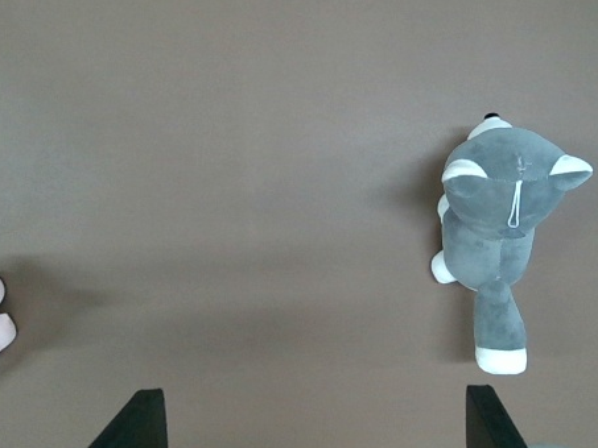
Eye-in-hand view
pixel (13, 214) minus the husky seen at (499, 240) depth (cm): 15.3
pixel (37, 331) depth from viewpoint (cm): 66.9
depth to pixel (428, 388) (cm): 63.2
